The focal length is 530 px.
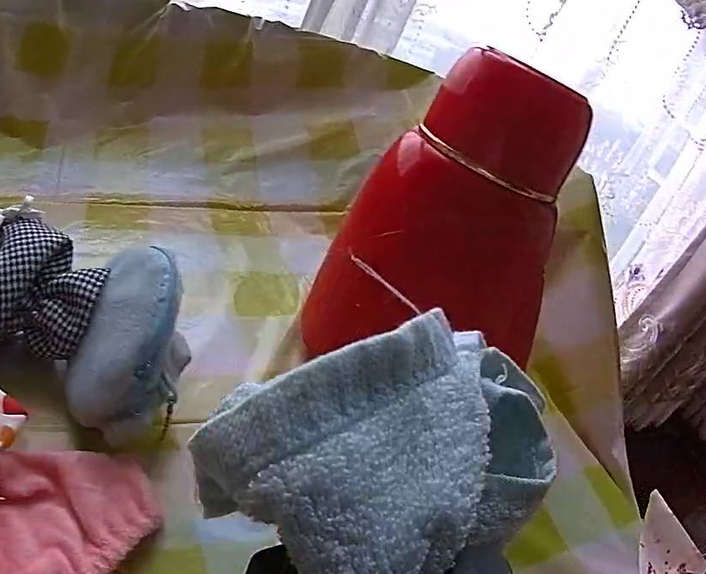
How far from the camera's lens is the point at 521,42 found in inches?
29.28

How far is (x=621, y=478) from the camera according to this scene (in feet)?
1.193

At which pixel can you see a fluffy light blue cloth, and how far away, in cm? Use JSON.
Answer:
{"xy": [376, 465], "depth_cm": 8.6}

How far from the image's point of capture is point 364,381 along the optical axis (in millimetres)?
92

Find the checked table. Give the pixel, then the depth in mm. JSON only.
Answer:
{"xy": [232, 295], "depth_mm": 386}

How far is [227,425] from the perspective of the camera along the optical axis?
0.275 ft

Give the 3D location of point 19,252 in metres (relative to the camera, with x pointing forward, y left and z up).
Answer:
(0.247, 0.182, 0.026)

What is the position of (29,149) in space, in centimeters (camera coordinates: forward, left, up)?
(44.2, 32.0, 14.9)

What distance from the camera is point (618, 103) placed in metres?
0.867

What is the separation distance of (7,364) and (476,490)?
0.283 m

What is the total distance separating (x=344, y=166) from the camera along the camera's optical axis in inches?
22.00

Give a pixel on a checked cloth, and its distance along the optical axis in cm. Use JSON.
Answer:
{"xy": [2, 286], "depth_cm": 23.2}

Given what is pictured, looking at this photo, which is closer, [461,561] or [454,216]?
[461,561]

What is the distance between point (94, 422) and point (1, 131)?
0.384m

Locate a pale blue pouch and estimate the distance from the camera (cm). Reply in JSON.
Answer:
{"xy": [129, 337], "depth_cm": 23.5}

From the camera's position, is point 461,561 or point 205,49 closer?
point 461,561

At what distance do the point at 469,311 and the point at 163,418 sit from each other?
0.179 meters

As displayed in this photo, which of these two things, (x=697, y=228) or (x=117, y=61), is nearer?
(x=117, y=61)

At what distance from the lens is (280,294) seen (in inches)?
15.98

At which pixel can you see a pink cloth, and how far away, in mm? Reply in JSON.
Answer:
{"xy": [27, 550], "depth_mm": 164}

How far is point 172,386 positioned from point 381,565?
0.191 metres

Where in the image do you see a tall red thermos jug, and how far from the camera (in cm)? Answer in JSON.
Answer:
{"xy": [453, 226], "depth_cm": 27.4}

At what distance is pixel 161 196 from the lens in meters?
0.462
